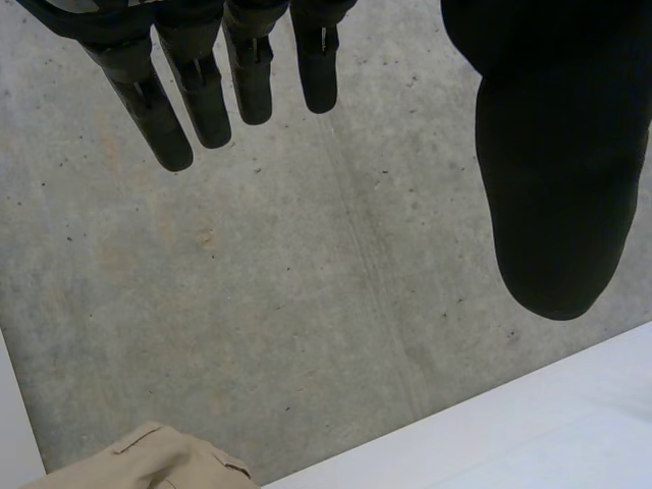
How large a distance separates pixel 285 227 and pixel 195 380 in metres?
0.284

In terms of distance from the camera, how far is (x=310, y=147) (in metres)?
0.683

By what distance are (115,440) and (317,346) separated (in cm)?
33.9

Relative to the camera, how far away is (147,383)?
62.0 cm

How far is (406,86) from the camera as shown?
2.356 ft

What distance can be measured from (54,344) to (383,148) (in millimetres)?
616

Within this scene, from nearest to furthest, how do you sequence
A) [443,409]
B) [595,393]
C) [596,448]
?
1. [596,448]
2. [595,393]
3. [443,409]

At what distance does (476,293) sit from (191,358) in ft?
1.638

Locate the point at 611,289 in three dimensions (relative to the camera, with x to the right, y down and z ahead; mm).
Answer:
(546, 80, 760)

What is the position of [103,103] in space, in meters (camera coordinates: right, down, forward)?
(-0.356, -0.230, 0.631)

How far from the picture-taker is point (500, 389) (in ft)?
2.275

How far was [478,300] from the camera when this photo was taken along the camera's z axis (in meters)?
0.716

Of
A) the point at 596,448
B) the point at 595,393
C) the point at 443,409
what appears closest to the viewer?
the point at 596,448

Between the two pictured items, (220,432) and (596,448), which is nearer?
(596,448)

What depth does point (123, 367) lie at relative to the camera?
24.27 inches

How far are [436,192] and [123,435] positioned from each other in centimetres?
64.8

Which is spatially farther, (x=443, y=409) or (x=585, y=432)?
(x=443, y=409)

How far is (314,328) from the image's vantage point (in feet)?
2.186

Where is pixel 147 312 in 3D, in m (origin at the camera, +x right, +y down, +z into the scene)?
(-0.283, 0.101, 0.626)

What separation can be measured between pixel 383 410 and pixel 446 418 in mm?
104

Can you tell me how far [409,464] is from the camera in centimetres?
55.8

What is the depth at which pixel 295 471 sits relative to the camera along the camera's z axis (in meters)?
0.646

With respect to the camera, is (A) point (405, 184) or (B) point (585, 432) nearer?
(B) point (585, 432)
